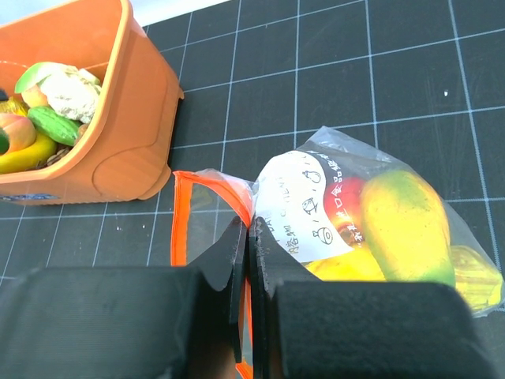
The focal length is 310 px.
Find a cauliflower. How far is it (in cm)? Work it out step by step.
Location: (72, 95)
Endpoints: (57, 113), (83, 77)
Size in pixels = sqrt((83 - 57)**2 + (113 - 77)**2) = 44 px
Real size ~ 7.1 cm
Distance = focal length * real size / size in pixels = 310 * 7.1 / 44 = 50.0 cm
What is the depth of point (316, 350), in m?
0.03
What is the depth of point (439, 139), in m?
0.36
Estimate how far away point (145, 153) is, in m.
0.41
